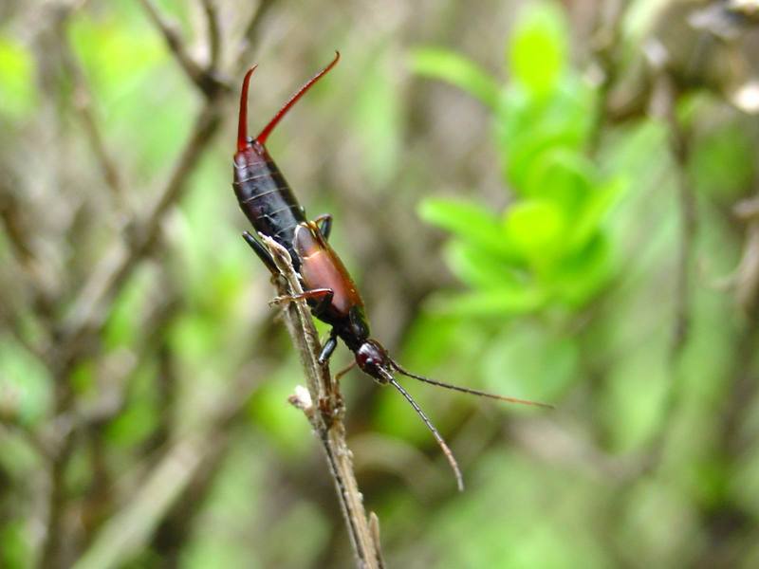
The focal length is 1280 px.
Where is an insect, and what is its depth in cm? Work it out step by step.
Position in the image: (320, 260)
Endpoints: (240, 93), (460, 487)
Apparent span = √((460 - 240)² + (487 - 93)²) = 451 px
Actual span ≈ 1.9 cm
Distance from the camera = focal length · actual span / apparent span = 1280 · 1.9 / 451 = 5.4 cm
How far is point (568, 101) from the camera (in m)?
0.061
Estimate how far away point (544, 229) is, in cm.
5.7
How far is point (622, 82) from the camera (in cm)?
5.9
